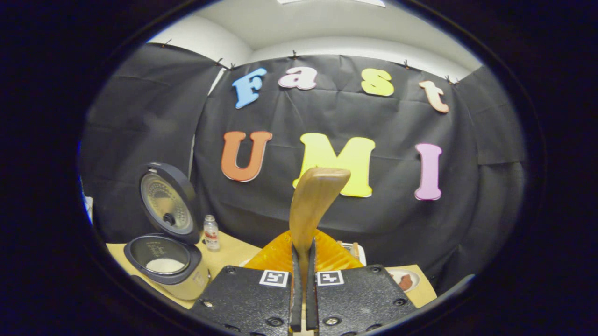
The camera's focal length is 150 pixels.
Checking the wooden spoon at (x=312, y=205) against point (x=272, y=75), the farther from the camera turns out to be point (x=272, y=75).
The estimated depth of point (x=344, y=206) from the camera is 60.8 centimetres.
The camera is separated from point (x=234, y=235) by 70.2 centimetres.
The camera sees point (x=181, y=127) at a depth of 68.6 centimetres.
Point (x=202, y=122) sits 76.3 centimetres from the camera.
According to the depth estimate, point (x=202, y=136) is 76.5 centimetres from the camera.
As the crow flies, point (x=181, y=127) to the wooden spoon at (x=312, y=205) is 102.7 centimetres.
